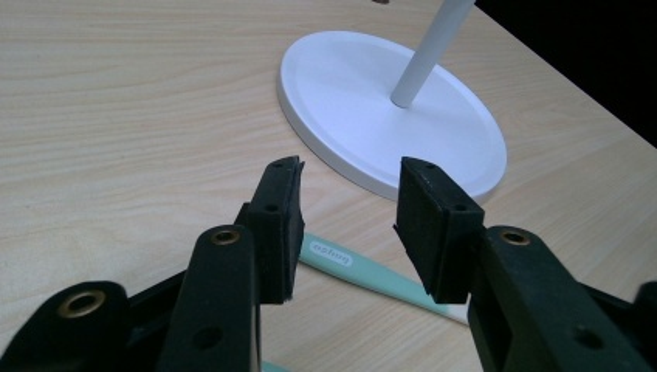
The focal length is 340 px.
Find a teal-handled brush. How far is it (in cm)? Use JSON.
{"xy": [329, 258], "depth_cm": 17.7}
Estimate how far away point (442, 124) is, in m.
0.291
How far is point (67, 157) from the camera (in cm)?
17.4
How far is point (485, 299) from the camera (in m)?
0.073
